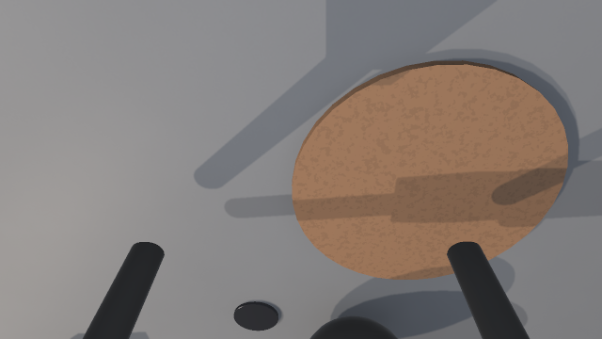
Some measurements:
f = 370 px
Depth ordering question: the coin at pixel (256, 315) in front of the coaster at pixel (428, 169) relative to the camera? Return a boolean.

false

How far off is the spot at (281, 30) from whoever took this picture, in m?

The spot at (281, 30) sits about 0.114 m away.

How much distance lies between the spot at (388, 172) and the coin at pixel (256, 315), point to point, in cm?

It comes to 11.2 cm.

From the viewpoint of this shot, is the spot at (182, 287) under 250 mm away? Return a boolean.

true

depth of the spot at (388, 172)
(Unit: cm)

I'd estimate 13.9 cm.

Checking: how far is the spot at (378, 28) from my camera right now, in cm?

The camera is 11.3 cm from the spot at (378, 28).

